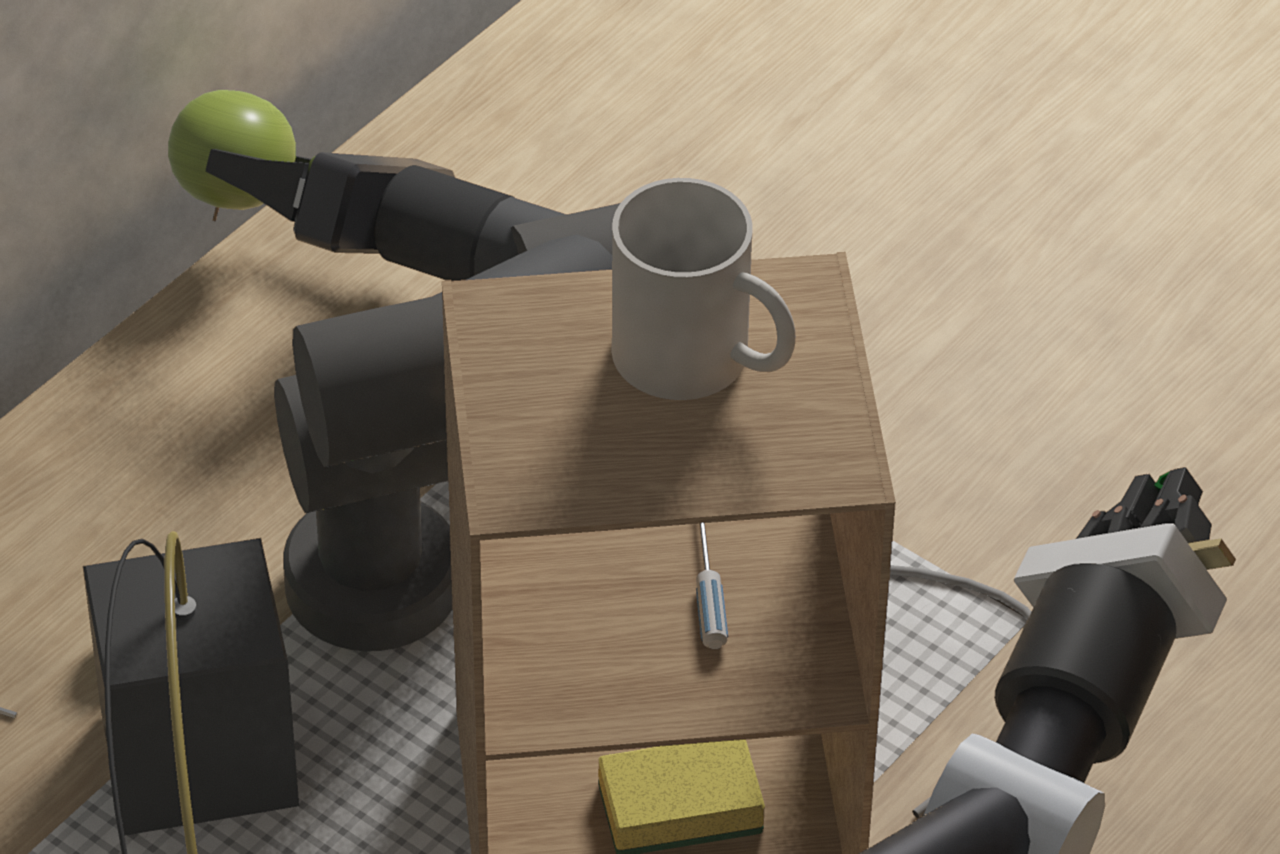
Prompt: Calculate the distance from the screwdriver at pixel (710, 602) to the sponge at pixel (680, 796). (in centimeters) Number only.
Response: 17

Prompt: Tell me the depth offset from the screwdriver at pixel (710, 602) to the spot at (236, 191). (in centimeters) Number only.
Response: 39

Prompt: Which one is closer up, the spot at (401, 676) or the mug at pixel (688, 291)?
Response: mug at pixel (688, 291)

Prompt: the depth at the sponge at pixel (680, 796) (centimeters)? Number only.
Response: 264

Prompt: What's the distance to the spot at (886, 305) from the camera position (centimeters)? Number only.
Response: 296

Prompt: Less than 100 cm between the lens and the spot at (598, 800)?
Response: no

Prompt: Which is nearer in depth, the spot at (315, 564) or the spot at (479, 389)?
Response: spot at (479, 389)

